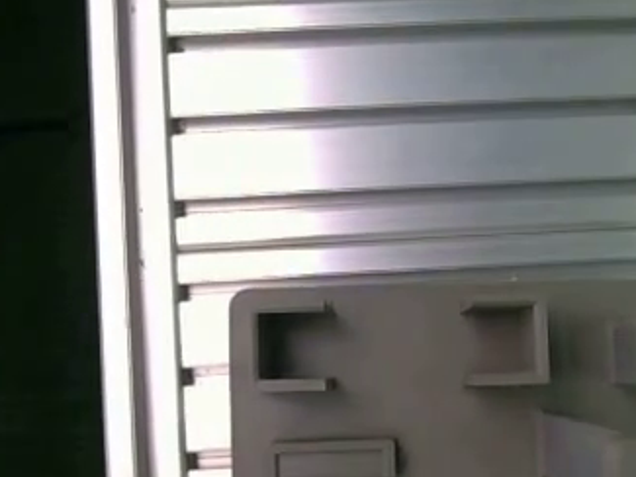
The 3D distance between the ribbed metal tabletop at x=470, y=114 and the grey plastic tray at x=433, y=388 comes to 13 cm.
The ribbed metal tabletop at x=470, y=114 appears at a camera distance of 38 cm.
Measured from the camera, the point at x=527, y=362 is 33 cm away.
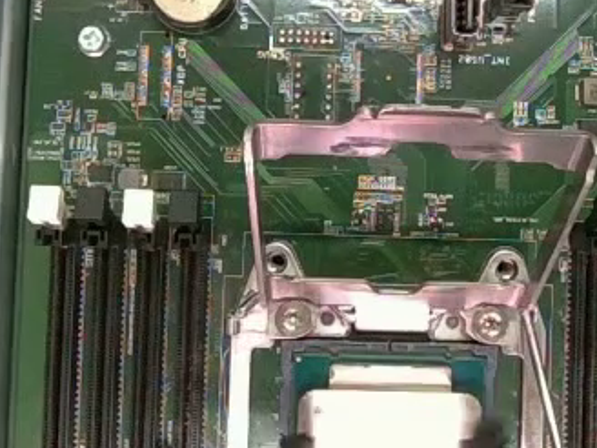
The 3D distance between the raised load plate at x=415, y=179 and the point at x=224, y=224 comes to 5 cm.
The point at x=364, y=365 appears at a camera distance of 17 cm.
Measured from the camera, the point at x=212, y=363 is 18 cm away.
